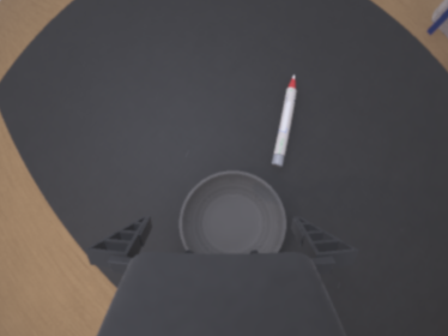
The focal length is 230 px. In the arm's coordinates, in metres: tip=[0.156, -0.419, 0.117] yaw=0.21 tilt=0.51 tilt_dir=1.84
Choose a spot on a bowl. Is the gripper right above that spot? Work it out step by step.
Bowl: at (232, 215)
Spot straight below the gripper: (224, 218)
Gap right in the picture ≈ 0.010 m
Gap up in the picture ≈ 0.005 m
Picture right, in the arm's axes = (cos(yaw), sin(yaw)) = (cos(0.21), sin(0.21)) = (0.978, 0.208)
Picture up, in the arm's axes = (-sin(yaw), cos(yaw)) = (-0.208, 0.978)
Move = gap right · picture right + gap up · picture up = 0.010 · (0.978, 0.208) + 0.005 · (-0.208, 0.978) = (0.009, 0.007) m
Target = tip + move = (0.156, -0.419) + (0.009, 0.007) = (0.165, -0.412) m
Distance to move = √(0.009² + 0.007²) = 0.011 m
Lined up (within 0.02 m)? 0.011 < 0.02, so yes
